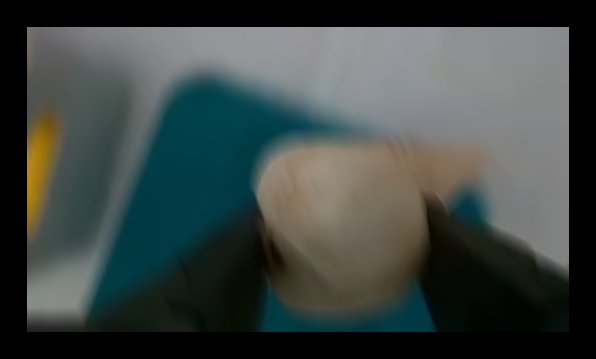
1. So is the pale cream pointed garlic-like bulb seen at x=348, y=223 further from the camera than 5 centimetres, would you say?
yes
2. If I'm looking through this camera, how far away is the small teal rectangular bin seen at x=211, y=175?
Roughly 17.5 centimetres from the viewpoint.
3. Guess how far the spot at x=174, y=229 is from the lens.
Approximately 17.9 centimetres.
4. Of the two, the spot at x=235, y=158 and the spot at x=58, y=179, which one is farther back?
The spot at x=58, y=179, by depth.
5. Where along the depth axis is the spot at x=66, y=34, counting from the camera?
Estimated at 25.4 centimetres.
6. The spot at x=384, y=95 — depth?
It's about 22.3 centimetres away.
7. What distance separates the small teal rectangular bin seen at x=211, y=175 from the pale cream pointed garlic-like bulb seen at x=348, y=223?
Roughly 9.4 centimetres.
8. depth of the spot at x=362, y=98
Depth: 22.5 centimetres.
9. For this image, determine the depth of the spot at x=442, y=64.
21.7 centimetres or so.
